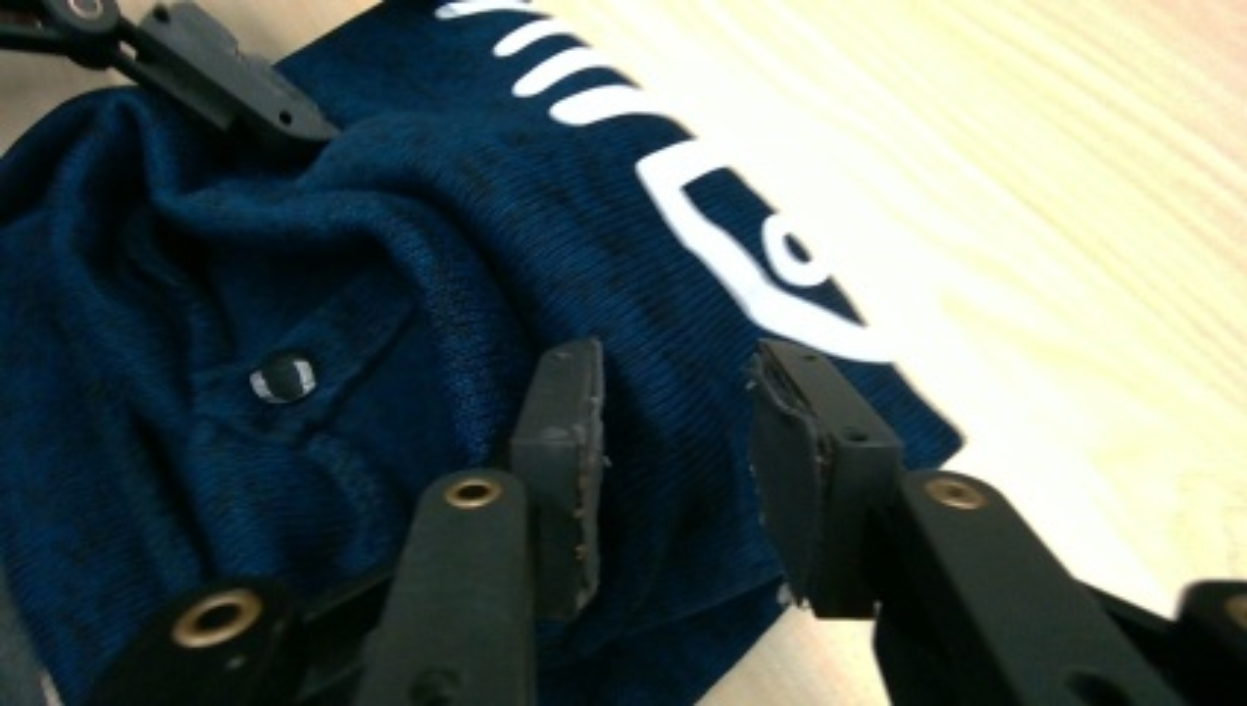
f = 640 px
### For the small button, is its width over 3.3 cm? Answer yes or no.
No.

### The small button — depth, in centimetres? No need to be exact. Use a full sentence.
Along the camera's viewing axis, the small button is 14 cm out.

